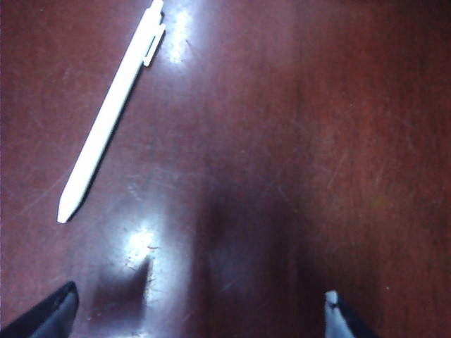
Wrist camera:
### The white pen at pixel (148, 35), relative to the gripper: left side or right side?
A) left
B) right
A

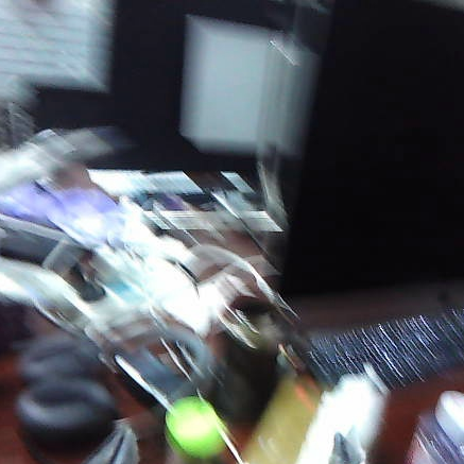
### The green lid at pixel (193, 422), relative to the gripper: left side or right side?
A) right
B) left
B

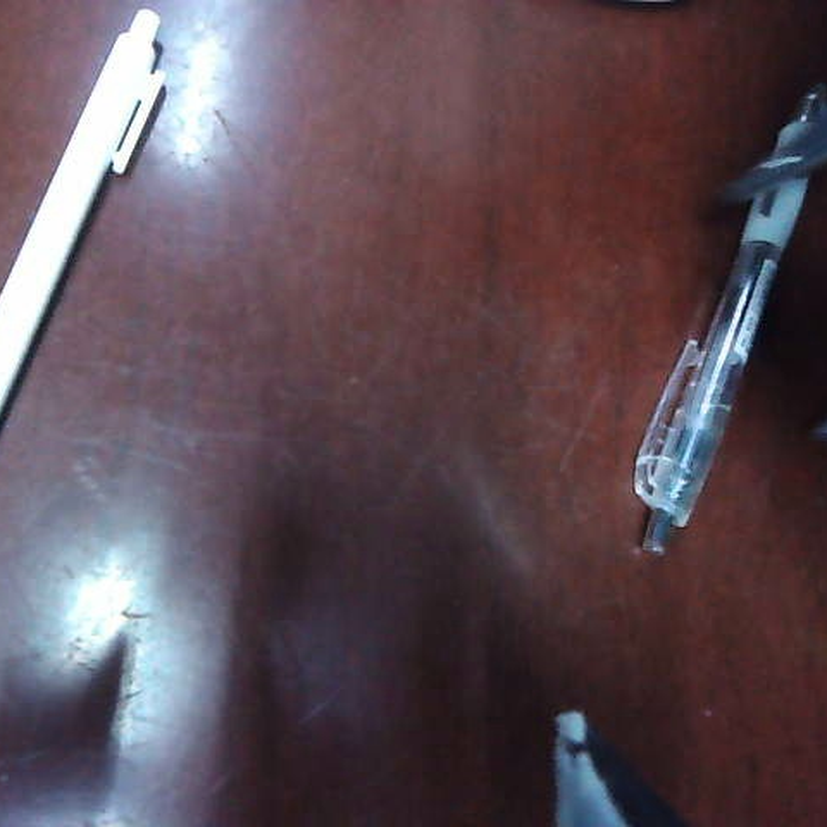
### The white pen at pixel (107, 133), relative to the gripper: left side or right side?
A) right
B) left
B

